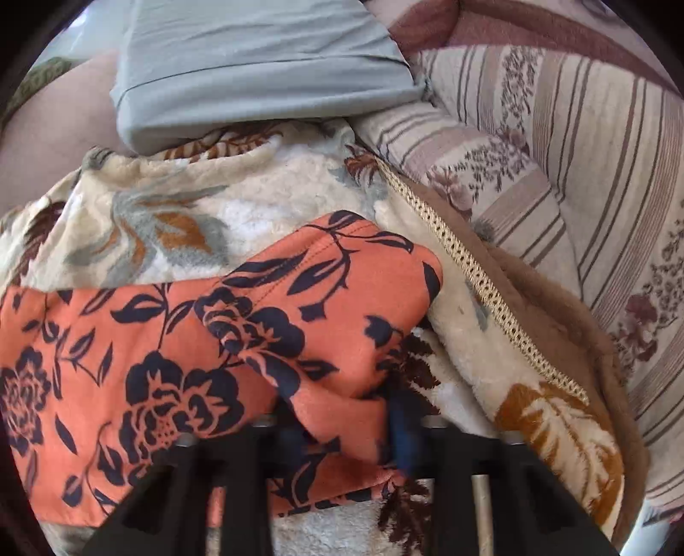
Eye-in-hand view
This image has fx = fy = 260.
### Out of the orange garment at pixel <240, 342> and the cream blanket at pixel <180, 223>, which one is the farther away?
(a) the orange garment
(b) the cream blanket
(b)

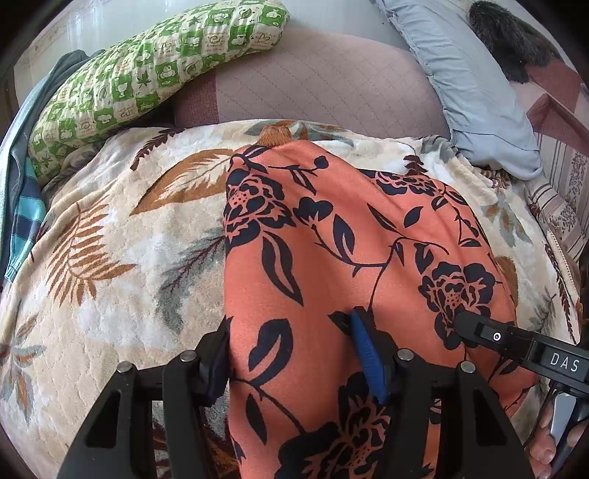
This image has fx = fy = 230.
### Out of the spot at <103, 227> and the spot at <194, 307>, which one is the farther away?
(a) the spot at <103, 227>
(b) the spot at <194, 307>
(a)

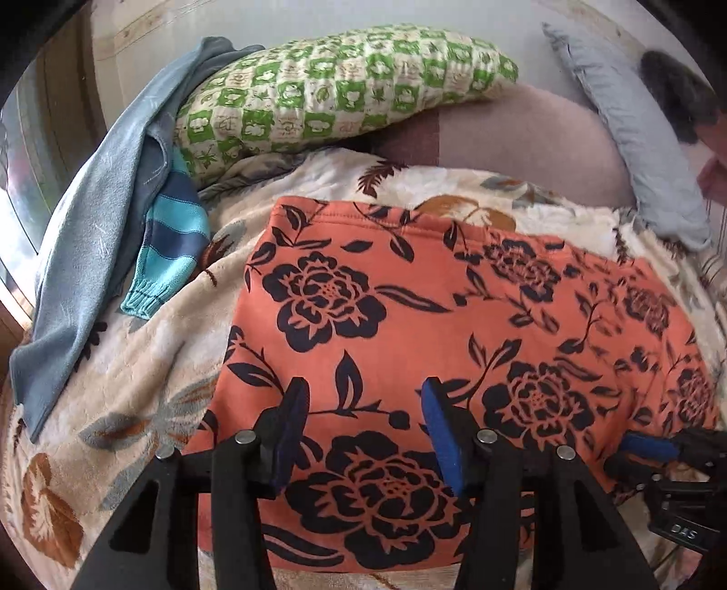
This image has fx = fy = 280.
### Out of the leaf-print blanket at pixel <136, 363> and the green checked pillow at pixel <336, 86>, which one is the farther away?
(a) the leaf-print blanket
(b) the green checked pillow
(b)

